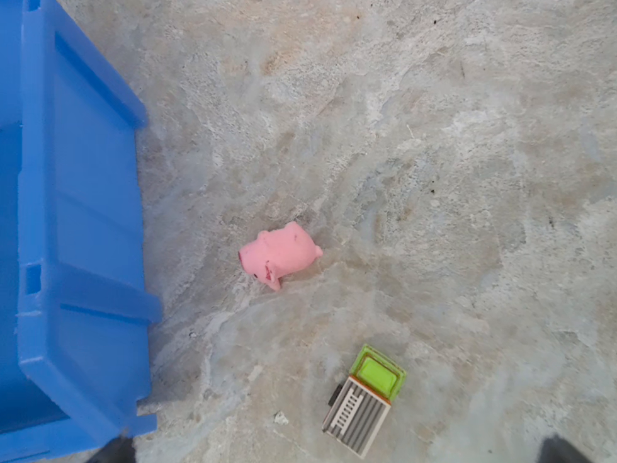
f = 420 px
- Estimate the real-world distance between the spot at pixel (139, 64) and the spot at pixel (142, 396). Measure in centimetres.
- It's about 23.0 centimetres.
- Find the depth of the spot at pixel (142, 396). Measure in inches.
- 10.4 inches, roughly.
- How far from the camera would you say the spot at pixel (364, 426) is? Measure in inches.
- The depth is 8.5 inches.
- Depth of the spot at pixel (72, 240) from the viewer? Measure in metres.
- The spot at pixel (72, 240) sits about 0.220 metres away.
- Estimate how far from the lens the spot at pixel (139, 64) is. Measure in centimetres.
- Depth: 34.0 centimetres.
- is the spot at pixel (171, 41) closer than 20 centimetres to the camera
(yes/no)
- no
